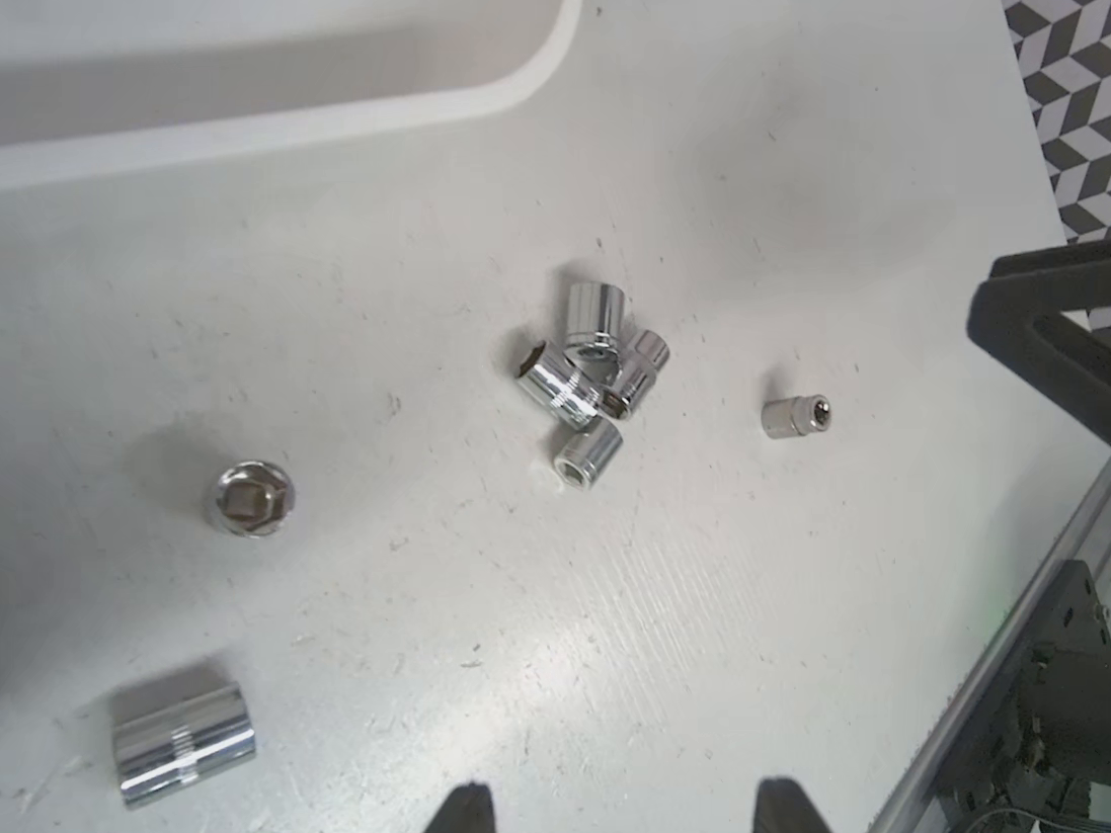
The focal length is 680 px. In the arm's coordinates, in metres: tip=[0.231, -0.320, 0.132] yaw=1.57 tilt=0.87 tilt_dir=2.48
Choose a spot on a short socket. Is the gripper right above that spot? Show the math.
Short socket: at (551, 376)
Going straight down, the gripper lands at: (332, 660)
Error right in the image ≈ 0.060 m
Error up in the image ≈ 0.078 m
Image right, in the arm's axes = (cos(yaw), sin(yaw)) = (cos(1.57), sin(1.57)) = (0.001, 1.000)
Image up, in the arm's axes = (-sin(yaw), cos(yaw)) = (-1.000, 0.001)
Move = error right * image right + error up * image up = 0.060 * (0.001, 1.000) + 0.078 * (-1.000, 0.001) = (-0.078, 0.060) m
Target = tip + move = (0.231, -0.320) + (-0.078, 0.060) = (0.153, -0.260) m
Length of the move = sqrt((-0.078)^2 + 0.060^2) = 0.098 m
Lined up (within 0.02 m)? 0.098 >= 0.02, so no
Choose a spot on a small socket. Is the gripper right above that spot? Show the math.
Small socket: at (591, 447)
Going straight down, the gripper lands at: (332, 660)
Error right in the image ≈ 0.077 m
Error up in the image ≈ 0.058 m
Image right, in the arm's axes = (cos(yaw), sin(yaw)) = (cos(1.57), sin(1.57)) = (0.001, 1.000)
Image up, in the arm's axes = (-sin(yaw), cos(yaw)) = (-1.000, 0.001)
Move = error right * image right + error up * image up = 0.077 * (0.001, 1.000) + 0.058 * (-1.000, 0.001) = (-0.058, 0.077) m
Target = tip + move = (0.231, -0.320) + (-0.058, 0.077) = (0.173, -0.243) m
Length of the move = sqrt((-0.058)^2 + 0.077^2) = 0.096 m
Lined up (within 0.02 m)? 0.096 >= 0.02, so no
